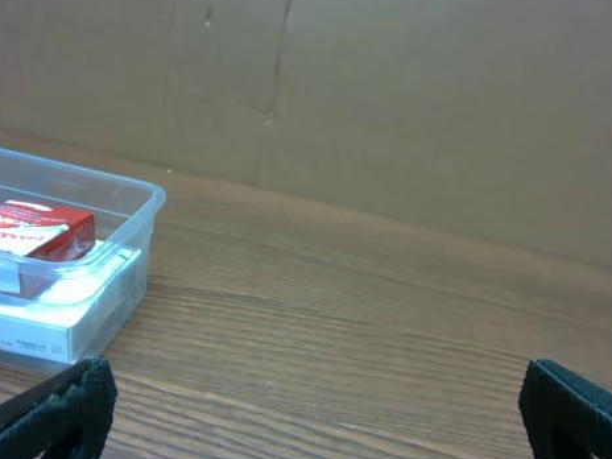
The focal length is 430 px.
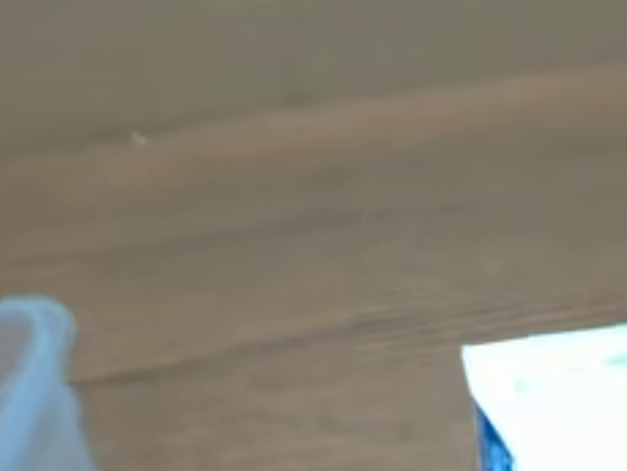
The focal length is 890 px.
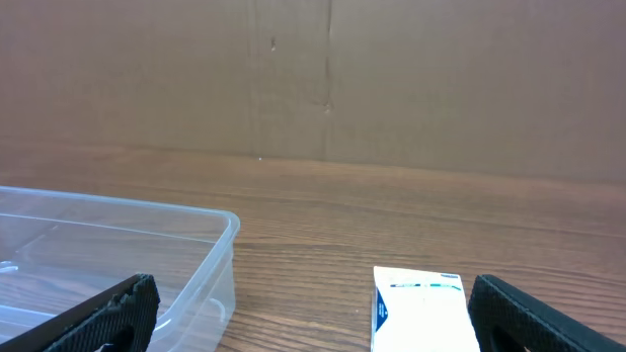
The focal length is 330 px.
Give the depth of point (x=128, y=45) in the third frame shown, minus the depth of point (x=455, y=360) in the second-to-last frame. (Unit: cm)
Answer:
24.9 cm.
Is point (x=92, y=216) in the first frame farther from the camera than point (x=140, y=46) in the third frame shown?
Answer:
Nope.
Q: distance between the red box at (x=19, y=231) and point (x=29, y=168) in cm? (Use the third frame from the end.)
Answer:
8.6 cm.
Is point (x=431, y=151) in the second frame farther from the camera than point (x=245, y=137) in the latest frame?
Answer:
Nope.
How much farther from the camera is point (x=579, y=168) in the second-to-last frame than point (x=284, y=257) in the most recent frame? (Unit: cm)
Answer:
9.4 cm.
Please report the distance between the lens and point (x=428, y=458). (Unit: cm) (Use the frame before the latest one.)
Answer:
33.6 cm.
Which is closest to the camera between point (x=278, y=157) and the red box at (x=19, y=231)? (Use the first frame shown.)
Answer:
The red box at (x=19, y=231).
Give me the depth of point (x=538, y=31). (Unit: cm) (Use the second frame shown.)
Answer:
59.2 cm.
